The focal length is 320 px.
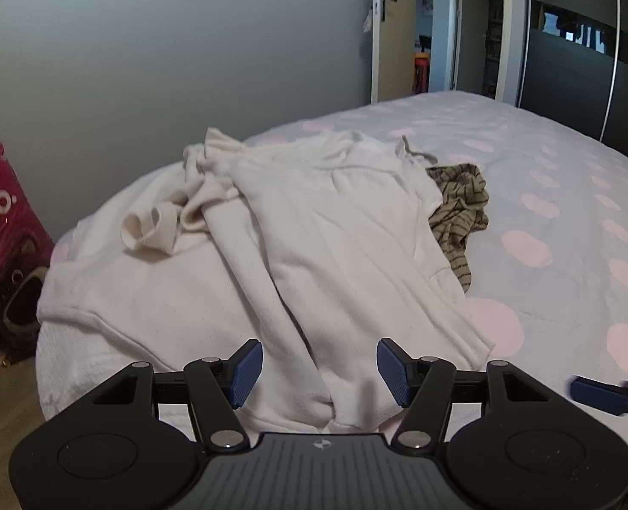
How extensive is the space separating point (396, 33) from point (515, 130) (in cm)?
135.8

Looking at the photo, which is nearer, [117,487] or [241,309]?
[117,487]

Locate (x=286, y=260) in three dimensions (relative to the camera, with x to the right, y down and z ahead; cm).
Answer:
(-1.8, 0.4, 21.0)

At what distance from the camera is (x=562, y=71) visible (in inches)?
56.88

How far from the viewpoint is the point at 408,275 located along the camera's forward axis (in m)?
0.245

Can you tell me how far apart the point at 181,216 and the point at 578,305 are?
0.405m

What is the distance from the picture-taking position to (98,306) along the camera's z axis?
18.8 cm

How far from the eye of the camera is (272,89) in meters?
1.441

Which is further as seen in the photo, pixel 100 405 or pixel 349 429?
pixel 349 429

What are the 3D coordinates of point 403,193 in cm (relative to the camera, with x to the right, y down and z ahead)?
(8.8, -6.1, 30.2)

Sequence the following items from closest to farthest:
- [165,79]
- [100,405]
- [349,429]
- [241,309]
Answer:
1. [100,405]
2. [349,429]
3. [241,309]
4. [165,79]

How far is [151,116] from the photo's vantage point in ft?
3.786

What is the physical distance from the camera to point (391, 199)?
297mm

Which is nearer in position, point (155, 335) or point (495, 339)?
point (155, 335)

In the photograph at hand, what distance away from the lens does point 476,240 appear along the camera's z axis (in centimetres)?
34.1

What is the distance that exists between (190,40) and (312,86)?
2.377 ft

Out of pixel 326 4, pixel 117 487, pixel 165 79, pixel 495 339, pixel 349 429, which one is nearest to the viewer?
pixel 117 487

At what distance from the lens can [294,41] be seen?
4.438 ft

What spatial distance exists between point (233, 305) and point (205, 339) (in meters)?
0.029

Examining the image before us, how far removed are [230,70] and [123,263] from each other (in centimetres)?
137.3

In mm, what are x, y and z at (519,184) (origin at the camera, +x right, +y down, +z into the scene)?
(361, -129, 469)

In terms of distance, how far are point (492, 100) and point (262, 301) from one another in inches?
56.84

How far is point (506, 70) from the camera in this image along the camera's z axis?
1561mm
